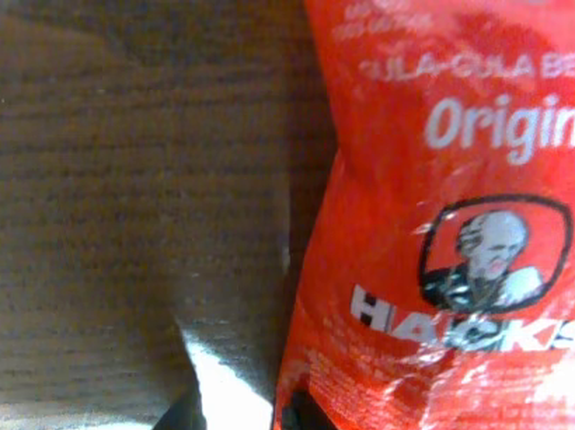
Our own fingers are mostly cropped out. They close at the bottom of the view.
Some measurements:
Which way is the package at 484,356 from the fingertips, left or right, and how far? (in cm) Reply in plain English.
For the fingers to line up with the package at 484,356, the hand should shift 4.2 centimeters to the right.
